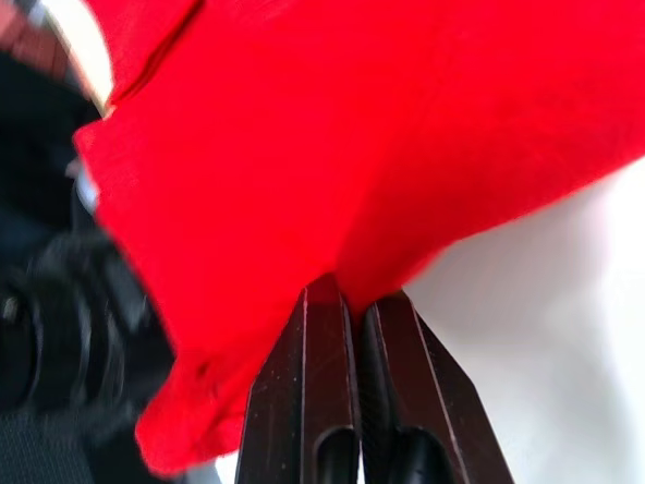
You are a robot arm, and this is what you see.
- Can you tell how far point (161, 22) is from the camera? Give it in inches. Digits only.
= 5.4
- Can you tell how far point (216, 22) is from the camera? Give it in inches. Digits only.
= 5.0
- Can you tell how far point (90, 165) is from the camera? Give it in inches. Digits only.
= 5.8
- Can you tell how far point (319, 161) is from the camera? Give it in inches. Digits only.
= 4.1
- Can you tell how far point (372, 446) is from the camera? Give it in inches. Digits only.
= 2.5
